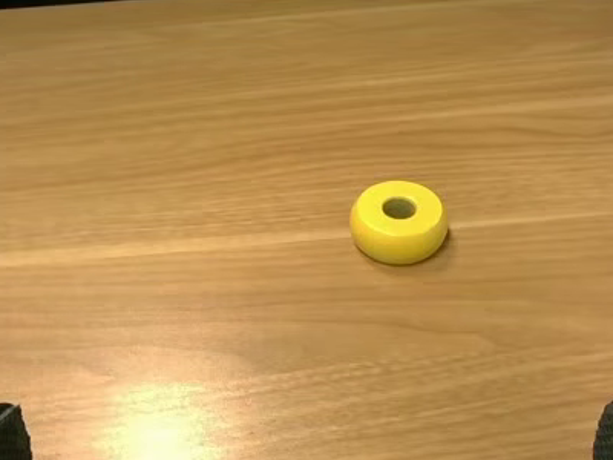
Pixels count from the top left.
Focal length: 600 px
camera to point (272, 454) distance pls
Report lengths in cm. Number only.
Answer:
22.4
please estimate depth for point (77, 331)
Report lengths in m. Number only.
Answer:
0.272
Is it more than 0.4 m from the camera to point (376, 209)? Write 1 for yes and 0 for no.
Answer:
0
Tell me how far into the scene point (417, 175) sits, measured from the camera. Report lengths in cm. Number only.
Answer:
34.8
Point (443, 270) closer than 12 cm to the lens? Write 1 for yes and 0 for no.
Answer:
0
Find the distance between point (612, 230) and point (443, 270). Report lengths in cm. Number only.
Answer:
9.4
